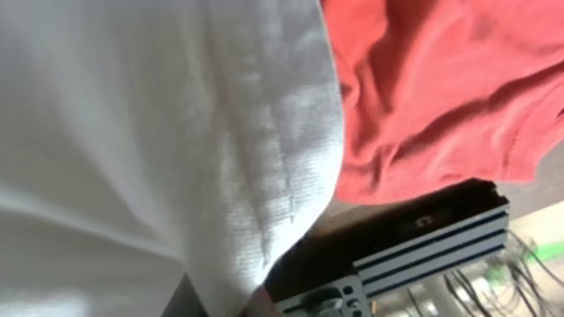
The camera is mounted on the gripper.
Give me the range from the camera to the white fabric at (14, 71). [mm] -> From the lens, the white fabric at (14, 71) is about 161 mm away.
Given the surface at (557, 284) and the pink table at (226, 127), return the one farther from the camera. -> I don't see the pink table anywhere in the frame.
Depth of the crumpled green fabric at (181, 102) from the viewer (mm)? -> The camera can't see the crumpled green fabric from here.
